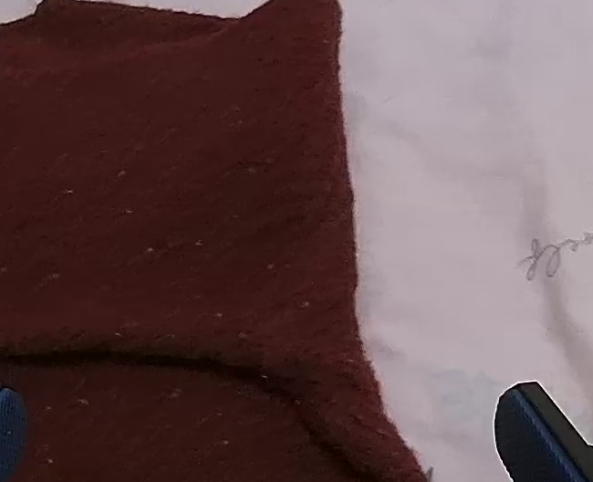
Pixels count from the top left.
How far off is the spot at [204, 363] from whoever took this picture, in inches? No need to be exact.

approx. 8 inches

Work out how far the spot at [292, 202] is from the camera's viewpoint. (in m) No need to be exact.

approx. 0.22 metres

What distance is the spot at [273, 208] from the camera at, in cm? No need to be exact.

approx. 22 centimetres

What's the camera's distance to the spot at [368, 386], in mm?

approx. 183 millimetres

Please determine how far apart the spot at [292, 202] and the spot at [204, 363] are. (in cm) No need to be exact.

approx. 7 centimetres

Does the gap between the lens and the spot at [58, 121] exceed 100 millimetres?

yes

